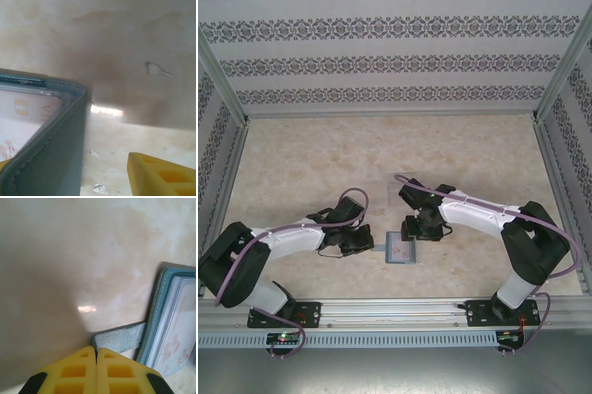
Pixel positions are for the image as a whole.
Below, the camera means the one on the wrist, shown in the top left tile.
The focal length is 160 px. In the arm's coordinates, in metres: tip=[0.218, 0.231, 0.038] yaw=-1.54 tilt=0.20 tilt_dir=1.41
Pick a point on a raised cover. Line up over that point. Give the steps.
Raised cover: pixel (57, 139)
Where the gripper would land: (90, 130)
Offset right in the image ≈ -0.010 m
Offset up in the image ≈ 0.021 m (measured parallel to the ground, though from here the point appears below the landing spot)
Image right, in the arm's axes = (cos(yaw), sin(yaw)) = (cos(-1.54), sin(-1.54)) = (0.031, -1.000)
Image up, in the arm's axes = (-sin(yaw), cos(yaw)) = (1.000, 0.031)
Move = offset right * image right + offset up * image up = -0.010 * (0.031, -1.000) + 0.021 * (1.000, 0.031) = (0.021, 0.011) m
Target = tip + move = (0.218, 0.231) + (0.021, 0.011) = (0.239, 0.242) m
Length of the move = sqrt(0.021^2 + 0.011^2) = 0.024 m
Lined up before moving (within 0.02 m)? 0.024 >= 0.02, so no
